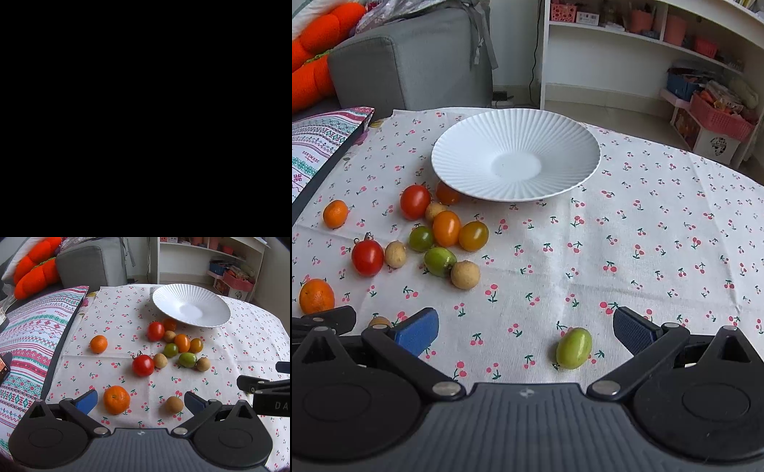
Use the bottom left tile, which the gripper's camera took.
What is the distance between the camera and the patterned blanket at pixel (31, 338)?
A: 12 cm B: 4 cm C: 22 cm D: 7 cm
C: 22 cm
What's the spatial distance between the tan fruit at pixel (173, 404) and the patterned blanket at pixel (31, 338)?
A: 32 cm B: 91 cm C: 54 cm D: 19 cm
A: 32 cm
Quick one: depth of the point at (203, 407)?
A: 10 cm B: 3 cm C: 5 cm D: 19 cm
A: 10 cm
